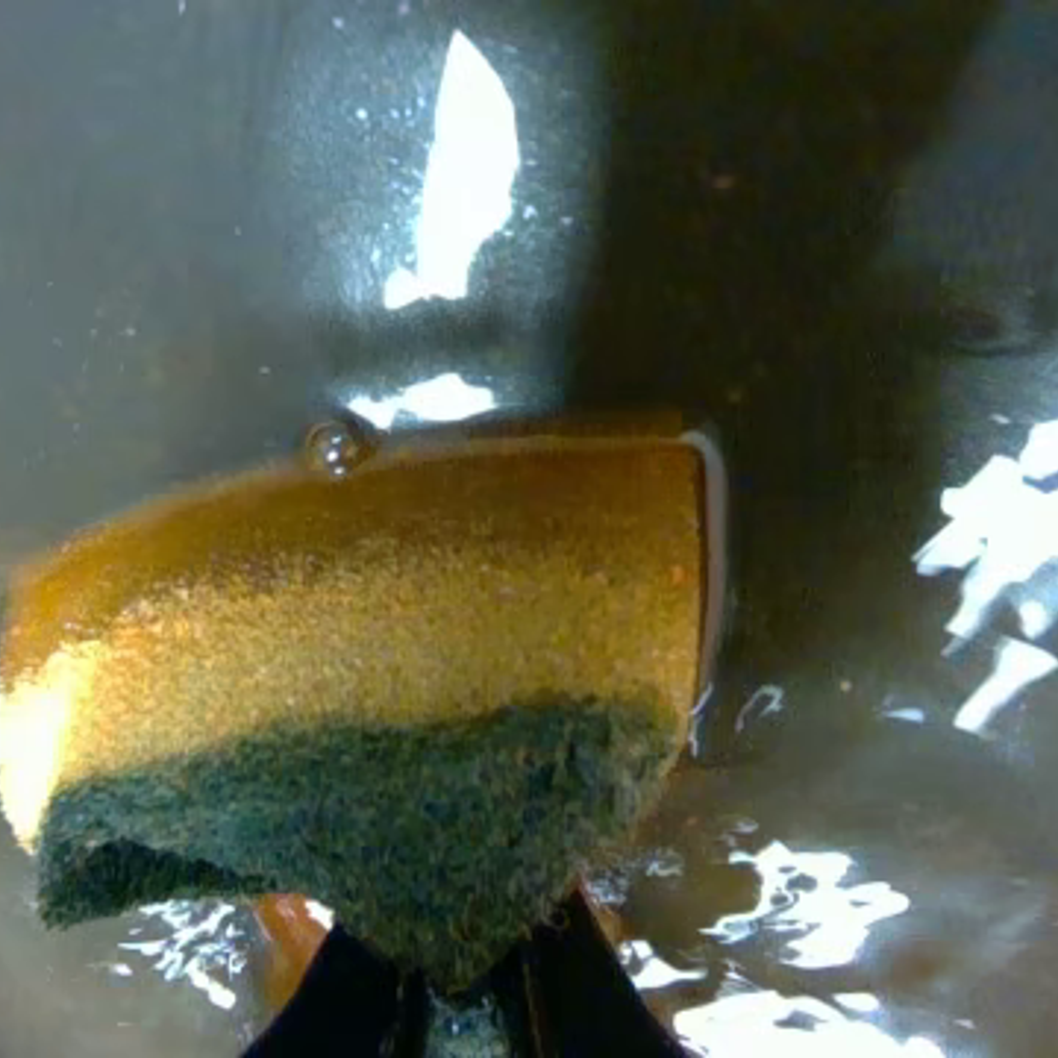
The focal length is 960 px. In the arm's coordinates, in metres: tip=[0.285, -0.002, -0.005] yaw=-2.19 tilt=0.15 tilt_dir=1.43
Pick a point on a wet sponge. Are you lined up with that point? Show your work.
Wet sponge: pixel (368, 662)
Going straight down, the gripper lands at: (461, 867)
Gap right in the picture: about -0.005 m
Gap up in the picture: about 0.032 m
Picture right, in the arm's axes = (cos(yaw), sin(yaw)) = (cos(-2.19), sin(-2.19)) = (-0.580, -0.814)
Picture up, in the arm's axes = (-sin(yaw), cos(yaw)) = (0.814, -0.580)
Move = gap right * picture right + gap up * picture up = -0.005 * (-0.580, -0.814) + 0.032 * (0.814, -0.580) = (0.029, -0.014) m
Goal = tip + move = (0.285, -0.002) + (0.029, -0.014) = (0.314, -0.016) m
Distance to move = sqrt(0.029^2 + (-0.014)^2) = 0.032 m
Lined up (within 0.02 m)? 0.032 >= 0.02, so no
